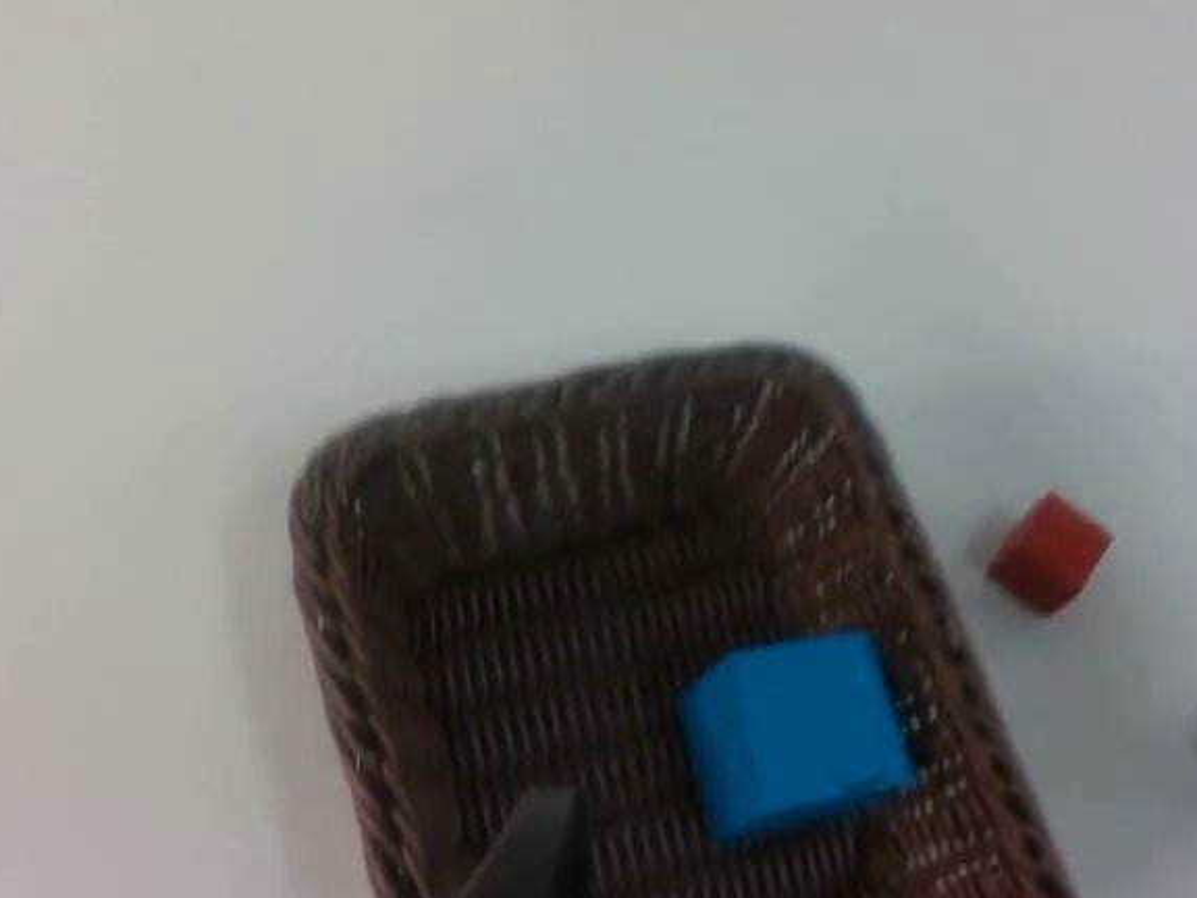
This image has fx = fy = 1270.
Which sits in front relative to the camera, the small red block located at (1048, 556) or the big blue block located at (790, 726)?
big blue block

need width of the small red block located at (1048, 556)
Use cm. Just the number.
3.1

